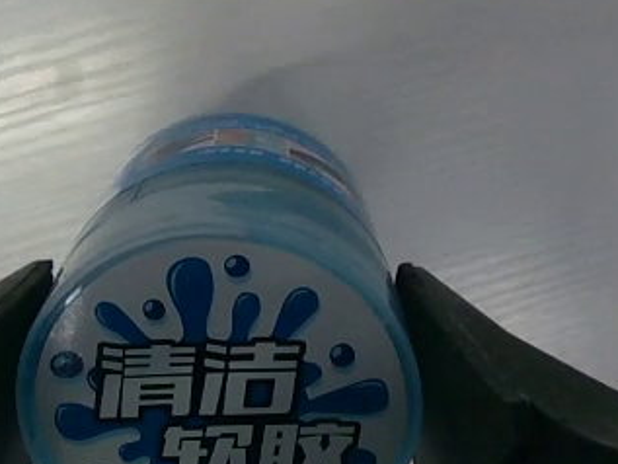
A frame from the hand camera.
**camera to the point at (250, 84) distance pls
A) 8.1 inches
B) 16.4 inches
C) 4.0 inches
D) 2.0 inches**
A

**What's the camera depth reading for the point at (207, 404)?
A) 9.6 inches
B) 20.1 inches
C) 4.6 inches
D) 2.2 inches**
C

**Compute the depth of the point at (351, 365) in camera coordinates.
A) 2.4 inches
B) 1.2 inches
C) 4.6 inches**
C

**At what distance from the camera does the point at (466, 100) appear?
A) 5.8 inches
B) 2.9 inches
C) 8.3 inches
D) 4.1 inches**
C

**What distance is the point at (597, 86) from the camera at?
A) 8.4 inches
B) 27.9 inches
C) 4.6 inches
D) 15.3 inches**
A

